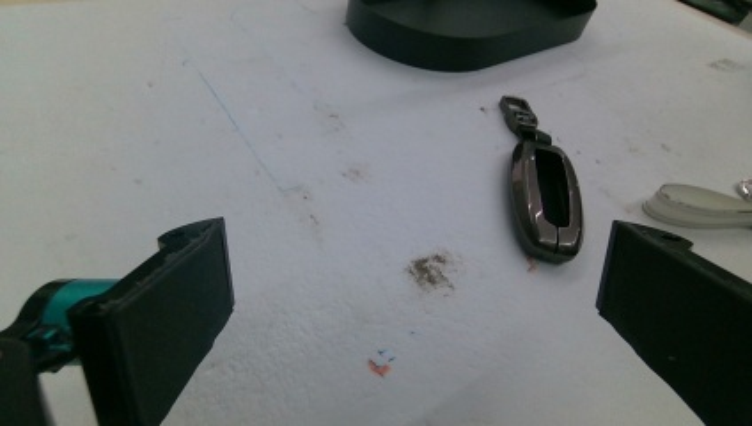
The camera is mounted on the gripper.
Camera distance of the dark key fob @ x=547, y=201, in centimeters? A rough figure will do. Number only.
21
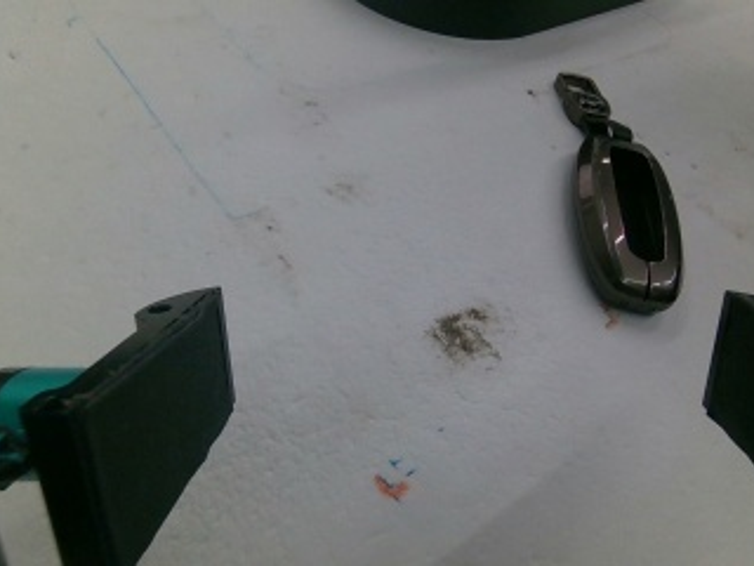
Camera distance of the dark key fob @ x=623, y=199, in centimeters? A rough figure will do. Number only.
20
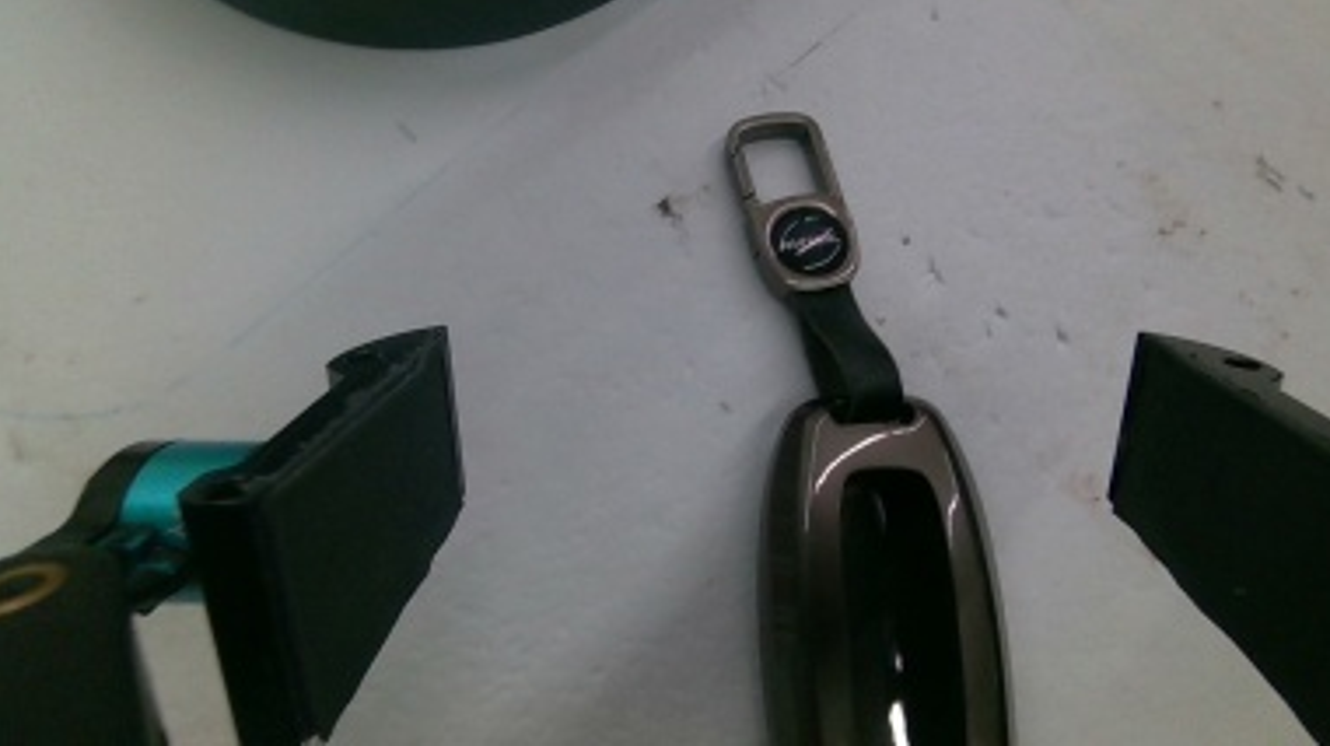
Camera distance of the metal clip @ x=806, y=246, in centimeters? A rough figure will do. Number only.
15
